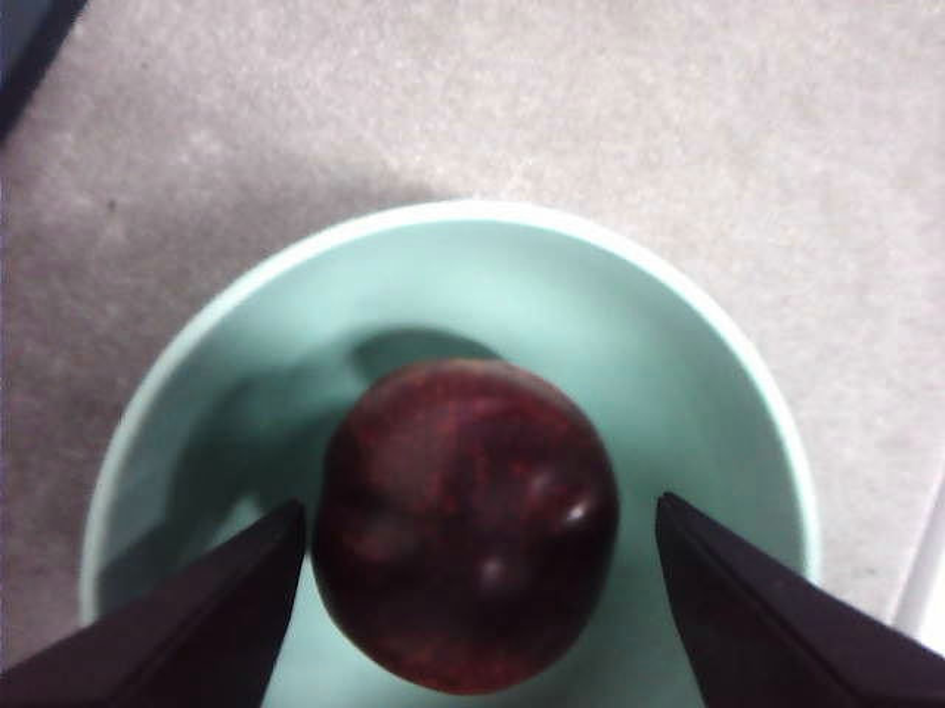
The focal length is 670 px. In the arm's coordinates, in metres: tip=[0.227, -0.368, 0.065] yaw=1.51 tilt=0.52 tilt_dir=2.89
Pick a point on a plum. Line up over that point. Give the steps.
Plum: pixel (465, 547)
Spot straight below the gripper: (489, 515)
Error right in the image ≈ -0.006 m
Error up in the image ≈ -0.003 m
Image right, in the arm's axes = (cos(yaw), sin(yaw)) = (cos(1.51), sin(1.51)) = (0.061, 0.998)
Image up, in the arm's axes = (-sin(yaw), cos(yaw)) = (-0.998, 0.061)
Move = error right × image right + error up × image up = -0.006 × (0.061, 0.998) + (-0.003) × (-0.998, 0.061) = (0.003, -0.006) m
Target = tip + move = (0.227, -0.368) + (0.003, -0.006) = (0.230, -0.374) m
Length of the move = √(0.003² + (-0.006)²) = 0.007 m
Lined up before the move (within 0.02 m)? 0.007 < 0.02, so yes
